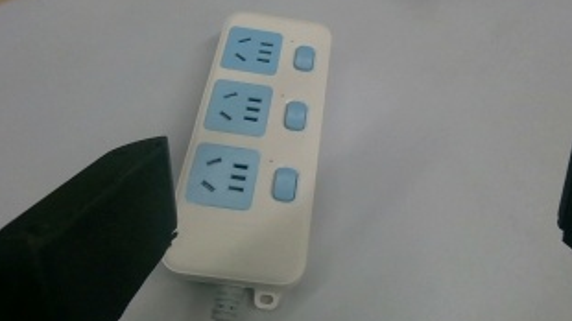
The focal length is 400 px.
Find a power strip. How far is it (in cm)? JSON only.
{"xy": [253, 146], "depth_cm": 22.1}
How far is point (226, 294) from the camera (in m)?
0.202
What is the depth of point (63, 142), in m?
0.237
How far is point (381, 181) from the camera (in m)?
0.252
